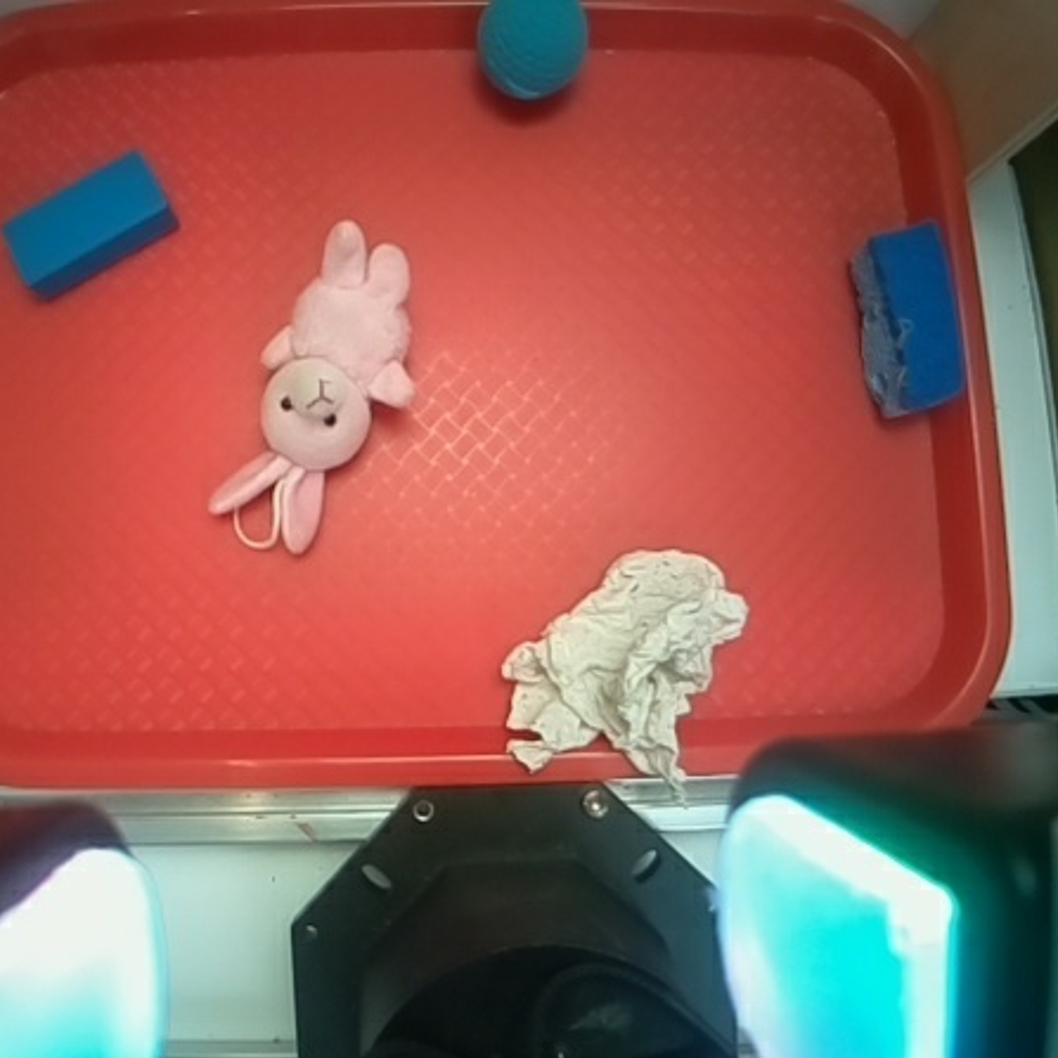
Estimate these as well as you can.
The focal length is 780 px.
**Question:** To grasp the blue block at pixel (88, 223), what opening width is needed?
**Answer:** Around 3.3 centimeters.

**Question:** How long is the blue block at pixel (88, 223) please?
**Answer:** Around 6.0 centimeters.

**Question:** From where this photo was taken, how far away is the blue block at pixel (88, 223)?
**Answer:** Around 27.5 centimeters.

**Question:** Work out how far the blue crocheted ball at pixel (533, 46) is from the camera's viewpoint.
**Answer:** Around 27.0 centimeters.

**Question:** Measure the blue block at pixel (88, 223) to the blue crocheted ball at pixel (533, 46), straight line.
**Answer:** Around 17.3 centimeters.

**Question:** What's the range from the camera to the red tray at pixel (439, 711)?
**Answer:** Around 27.9 centimeters.

